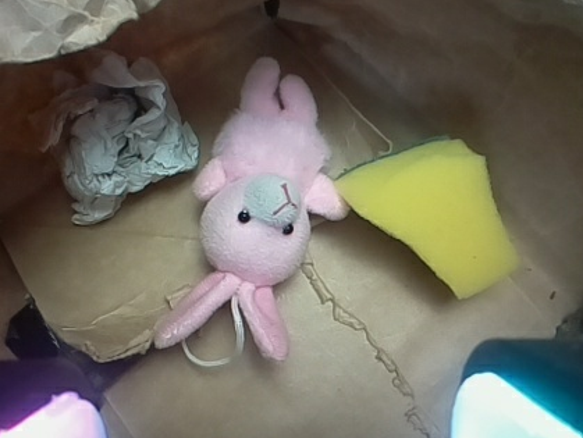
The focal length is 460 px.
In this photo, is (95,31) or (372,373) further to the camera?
(372,373)

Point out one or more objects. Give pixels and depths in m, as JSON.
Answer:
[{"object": "pink plush bunny", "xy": [255, 221], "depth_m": 0.146}, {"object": "crumpled grey paper wad", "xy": [123, 142], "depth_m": 0.167}, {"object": "sponge", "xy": [436, 209], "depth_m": 0.156}]

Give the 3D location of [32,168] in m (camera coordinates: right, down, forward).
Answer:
(-0.106, -0.021, 0.180)

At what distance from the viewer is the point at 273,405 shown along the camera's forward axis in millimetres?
168

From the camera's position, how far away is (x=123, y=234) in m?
0.180

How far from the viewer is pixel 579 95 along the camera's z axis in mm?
152

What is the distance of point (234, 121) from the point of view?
0.166 metres

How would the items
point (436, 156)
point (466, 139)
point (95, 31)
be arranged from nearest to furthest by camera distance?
point (95, 31), point (436, 156), point (466, 139)

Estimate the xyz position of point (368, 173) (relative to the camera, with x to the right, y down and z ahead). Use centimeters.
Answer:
(2.7, -1.6, 16.5)

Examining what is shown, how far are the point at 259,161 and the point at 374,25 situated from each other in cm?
7.6

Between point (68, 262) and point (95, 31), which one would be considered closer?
point (95, 31)

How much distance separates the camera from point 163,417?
0.164 m

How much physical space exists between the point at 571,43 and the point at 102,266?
0.577 feet

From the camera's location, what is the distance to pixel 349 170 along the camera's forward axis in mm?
176

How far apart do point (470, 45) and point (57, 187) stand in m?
0.169

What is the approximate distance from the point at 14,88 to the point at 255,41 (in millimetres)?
104

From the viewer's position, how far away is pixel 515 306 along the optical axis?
0.186m

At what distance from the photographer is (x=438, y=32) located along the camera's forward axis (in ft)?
0.554
